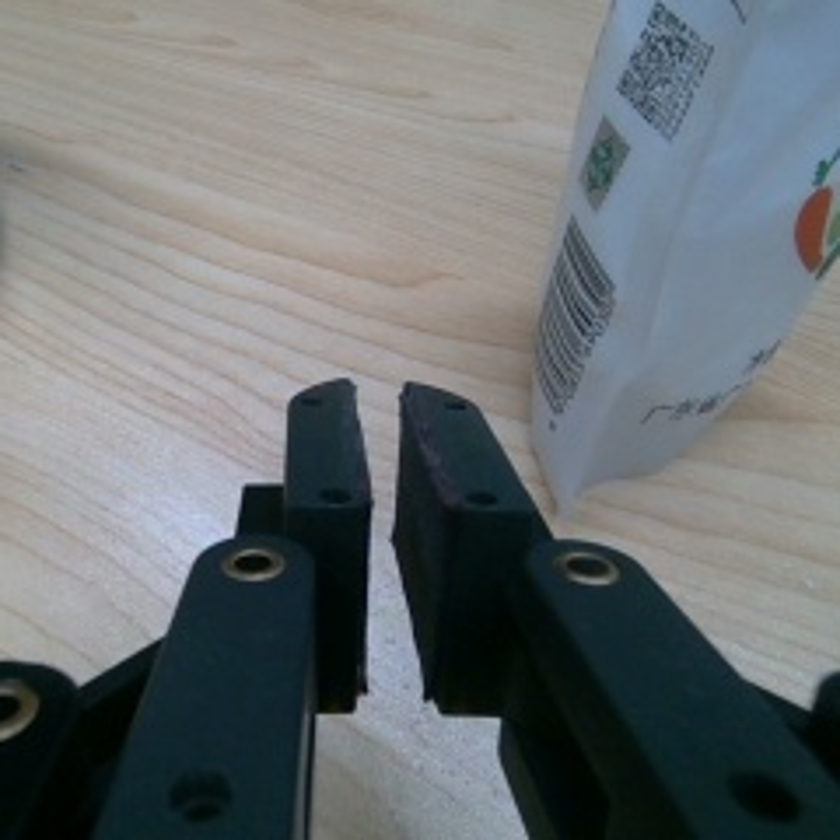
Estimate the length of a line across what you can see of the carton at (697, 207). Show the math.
True size ≈ 5.0 cm
Endpoints: (574, 133), (817, 279)
Apparent size = √((817 - 574)² + (279 - 133)²) = 283 px
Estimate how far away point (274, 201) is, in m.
0.23
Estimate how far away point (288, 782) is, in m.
0.05
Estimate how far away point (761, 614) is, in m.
0.14
